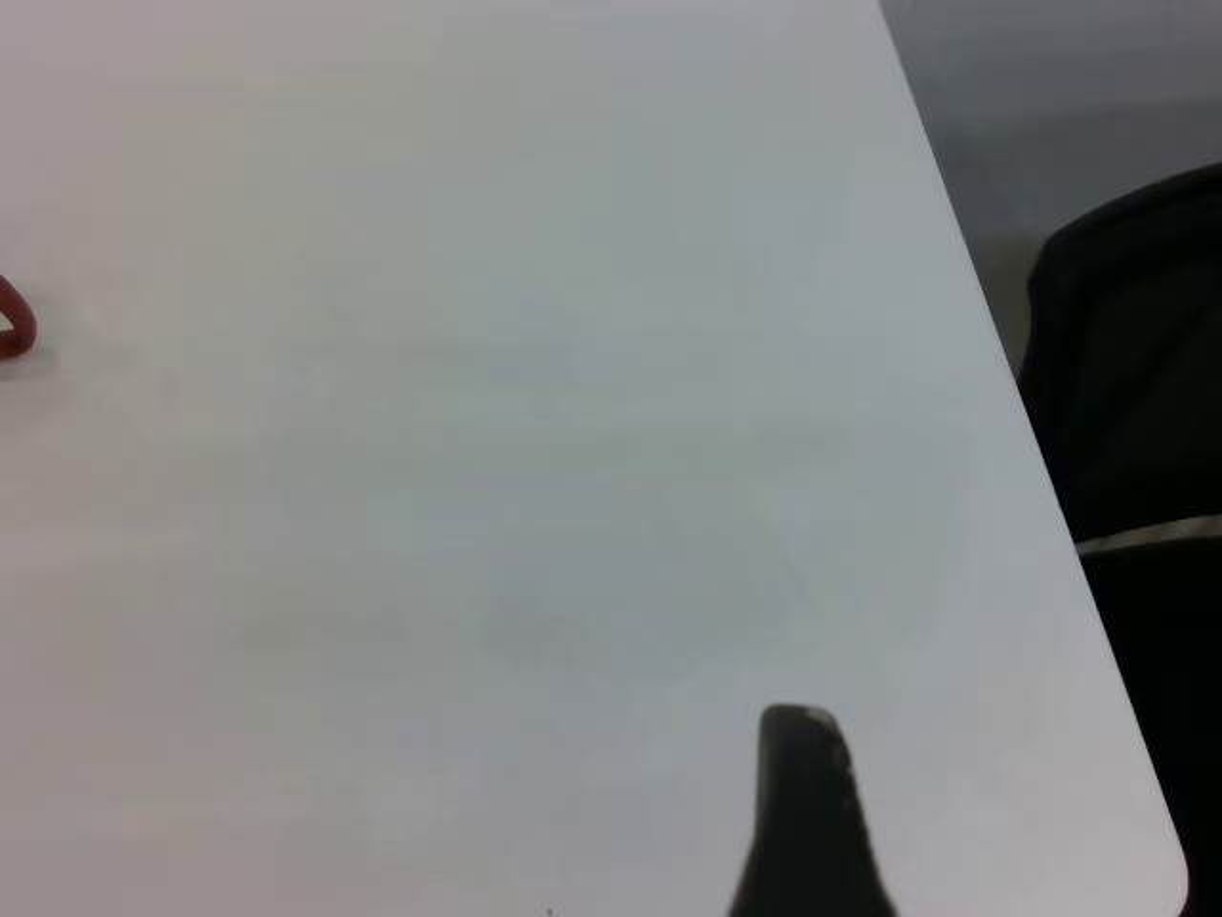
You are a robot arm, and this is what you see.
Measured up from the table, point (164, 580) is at zero centimetres.
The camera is forty-seven centimetres above the table.
